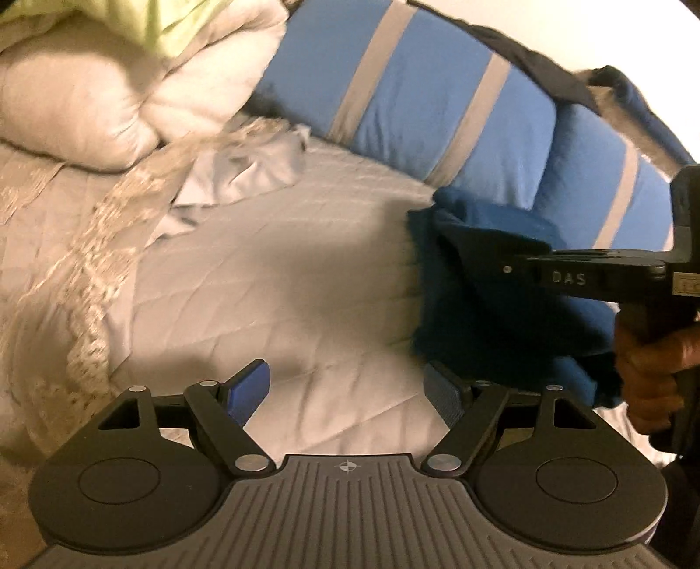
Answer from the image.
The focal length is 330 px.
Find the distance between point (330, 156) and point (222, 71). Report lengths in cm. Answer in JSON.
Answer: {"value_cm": 23.1}
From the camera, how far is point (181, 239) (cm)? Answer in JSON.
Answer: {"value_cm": 24.7}
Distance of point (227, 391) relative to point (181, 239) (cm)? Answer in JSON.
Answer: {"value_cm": 19.5}
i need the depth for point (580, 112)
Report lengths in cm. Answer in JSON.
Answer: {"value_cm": 46.1}
